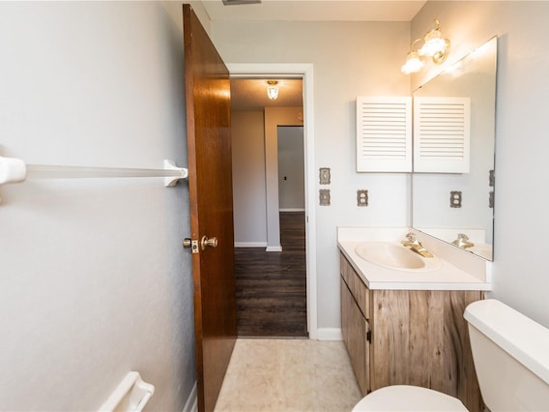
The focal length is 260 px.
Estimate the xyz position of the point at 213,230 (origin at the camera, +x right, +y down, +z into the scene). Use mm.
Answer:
(-321, 130, 1368)

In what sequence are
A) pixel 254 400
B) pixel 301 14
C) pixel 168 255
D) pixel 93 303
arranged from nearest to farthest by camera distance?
pixel 93 303
pixel 168 255
pixel 254 400
pixel 301 14

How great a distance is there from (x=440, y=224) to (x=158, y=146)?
161cm

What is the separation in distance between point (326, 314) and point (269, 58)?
196cm

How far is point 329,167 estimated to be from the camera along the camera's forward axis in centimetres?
191

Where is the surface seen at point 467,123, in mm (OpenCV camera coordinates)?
(999, -428, 1327)

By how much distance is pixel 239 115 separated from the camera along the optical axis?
4.29 metres

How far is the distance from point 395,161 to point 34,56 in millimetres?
1872

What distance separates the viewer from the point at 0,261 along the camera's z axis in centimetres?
49

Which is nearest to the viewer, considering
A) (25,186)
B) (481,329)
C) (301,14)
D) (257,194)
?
(25,186)

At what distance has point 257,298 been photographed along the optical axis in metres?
2.69

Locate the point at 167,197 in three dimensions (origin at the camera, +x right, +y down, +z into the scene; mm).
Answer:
(-476, -37, 1167)

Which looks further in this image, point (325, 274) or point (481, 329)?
point (325, 274)

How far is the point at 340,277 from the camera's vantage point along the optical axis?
1937 mm

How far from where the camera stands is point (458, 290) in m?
1.17

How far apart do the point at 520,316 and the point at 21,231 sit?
143 centimetres

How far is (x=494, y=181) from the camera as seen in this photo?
3.71 feet

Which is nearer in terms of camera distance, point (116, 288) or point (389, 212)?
point (116, 288)

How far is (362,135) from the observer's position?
5.99 ft

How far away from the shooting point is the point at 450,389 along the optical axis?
1.19 m

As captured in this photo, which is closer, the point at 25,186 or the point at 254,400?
the point at 25,186

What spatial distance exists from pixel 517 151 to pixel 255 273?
114 inches

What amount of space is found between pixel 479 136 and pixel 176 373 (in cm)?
183
